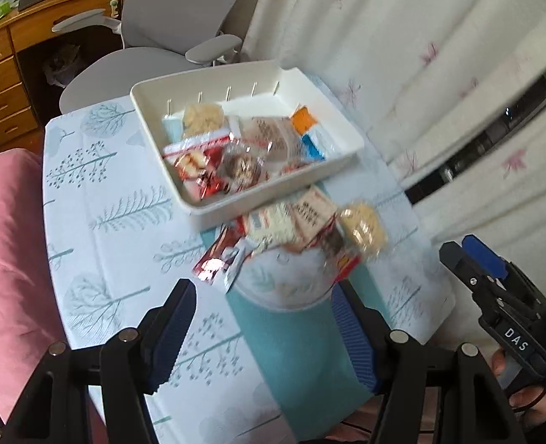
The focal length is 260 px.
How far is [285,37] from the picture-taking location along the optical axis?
523 millimetres

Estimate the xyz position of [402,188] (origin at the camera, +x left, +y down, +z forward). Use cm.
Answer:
(-29.5, -7.5, 53.5)

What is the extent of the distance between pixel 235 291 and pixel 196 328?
0.233ft

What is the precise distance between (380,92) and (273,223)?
384 millimetres

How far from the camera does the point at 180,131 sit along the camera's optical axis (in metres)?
0.38

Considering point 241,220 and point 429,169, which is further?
point 429,169

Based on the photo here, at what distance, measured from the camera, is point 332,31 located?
0.48 meters

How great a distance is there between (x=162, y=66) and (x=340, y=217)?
0.78 m

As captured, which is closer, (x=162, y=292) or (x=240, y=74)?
(x=162, y=292)

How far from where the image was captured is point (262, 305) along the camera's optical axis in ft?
1.09

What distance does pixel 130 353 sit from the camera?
6.3 cm

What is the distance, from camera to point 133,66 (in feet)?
2.25

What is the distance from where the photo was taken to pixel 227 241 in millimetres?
339

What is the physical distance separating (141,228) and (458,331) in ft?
2.24

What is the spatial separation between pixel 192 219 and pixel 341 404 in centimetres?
33.2

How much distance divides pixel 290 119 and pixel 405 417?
0.48 meters

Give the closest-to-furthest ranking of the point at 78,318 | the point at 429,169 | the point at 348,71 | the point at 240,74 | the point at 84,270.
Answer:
the point at 78,318 < the point at 84,270 < the point at 240,74 < the point at 429,169 < the point at 348,71

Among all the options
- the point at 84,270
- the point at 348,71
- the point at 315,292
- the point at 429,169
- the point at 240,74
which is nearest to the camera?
the point at 84,270

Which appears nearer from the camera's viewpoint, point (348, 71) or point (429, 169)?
point (429, 169)

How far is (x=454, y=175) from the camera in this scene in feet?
1.39

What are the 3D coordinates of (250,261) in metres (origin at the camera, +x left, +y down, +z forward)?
(0.031, 0.054, 0.354)

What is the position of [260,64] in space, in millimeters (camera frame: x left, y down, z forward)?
(20, -296, 424)

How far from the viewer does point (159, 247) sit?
0.32m
